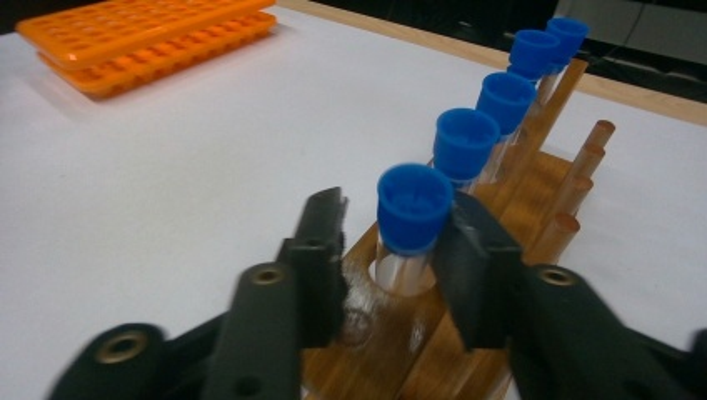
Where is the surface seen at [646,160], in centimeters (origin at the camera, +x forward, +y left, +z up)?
(28.4, -23.2, 3.1)

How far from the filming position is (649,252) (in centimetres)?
22.1

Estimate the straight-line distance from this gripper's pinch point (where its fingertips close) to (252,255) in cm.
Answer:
13.1

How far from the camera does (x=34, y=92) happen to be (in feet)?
1.187

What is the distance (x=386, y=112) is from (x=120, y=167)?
8.83 inches

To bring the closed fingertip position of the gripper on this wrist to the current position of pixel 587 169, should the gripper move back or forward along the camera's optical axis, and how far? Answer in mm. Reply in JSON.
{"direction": "forward", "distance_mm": 67}

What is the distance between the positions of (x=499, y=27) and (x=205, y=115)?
1.584m

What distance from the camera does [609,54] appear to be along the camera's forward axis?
1.740 meters

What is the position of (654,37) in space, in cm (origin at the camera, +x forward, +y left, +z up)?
(130.4, -109.2, 58.7)

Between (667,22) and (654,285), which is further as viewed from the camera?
(667,22)

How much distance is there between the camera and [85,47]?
0.332m

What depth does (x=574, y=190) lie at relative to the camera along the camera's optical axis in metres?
0.159

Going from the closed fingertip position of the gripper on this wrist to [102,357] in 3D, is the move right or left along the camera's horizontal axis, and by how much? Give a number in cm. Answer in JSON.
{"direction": "left", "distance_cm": 4.6}

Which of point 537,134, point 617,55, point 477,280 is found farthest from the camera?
point 617,55

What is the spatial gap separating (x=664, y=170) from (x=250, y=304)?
335mm

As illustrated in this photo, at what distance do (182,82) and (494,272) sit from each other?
1.286 ft

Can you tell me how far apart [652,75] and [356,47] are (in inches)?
74.36

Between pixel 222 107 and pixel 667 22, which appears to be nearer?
pixel 222 107

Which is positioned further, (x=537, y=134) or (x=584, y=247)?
(x=584, y=247)

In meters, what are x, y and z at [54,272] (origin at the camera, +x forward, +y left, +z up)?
(0.211, 0.175, -0.043)

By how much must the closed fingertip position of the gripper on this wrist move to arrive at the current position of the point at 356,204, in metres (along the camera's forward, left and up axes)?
(0.139, 0.007, 0.003)

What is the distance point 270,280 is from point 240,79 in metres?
0.358

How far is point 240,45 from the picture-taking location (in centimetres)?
44.2

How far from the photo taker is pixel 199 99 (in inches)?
13.86

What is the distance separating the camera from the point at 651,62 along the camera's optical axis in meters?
1.665

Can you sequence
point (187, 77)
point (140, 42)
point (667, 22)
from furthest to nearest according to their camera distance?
1. point (667, 22)
2. point (187, 77)
3. point (140, 42)

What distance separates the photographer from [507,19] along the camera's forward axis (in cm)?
149.7
